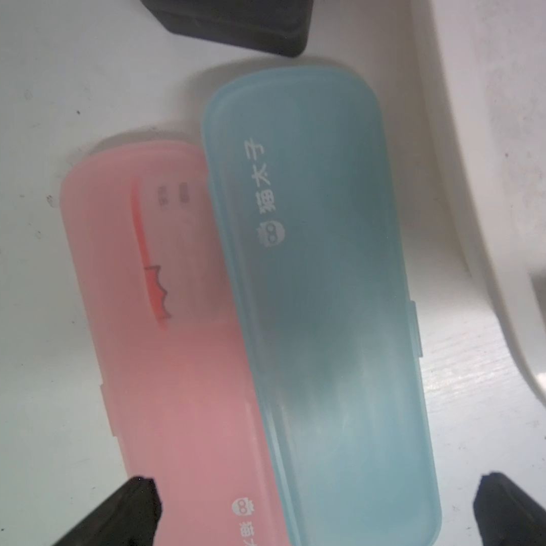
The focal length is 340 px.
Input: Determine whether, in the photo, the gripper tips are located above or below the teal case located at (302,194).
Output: Below.
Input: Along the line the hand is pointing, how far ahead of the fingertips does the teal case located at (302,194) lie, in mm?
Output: 73 mm.
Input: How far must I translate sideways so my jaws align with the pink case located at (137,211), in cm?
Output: Left: 8.1 cm.
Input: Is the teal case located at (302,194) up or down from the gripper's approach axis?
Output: Up.
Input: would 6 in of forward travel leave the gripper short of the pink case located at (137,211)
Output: No.
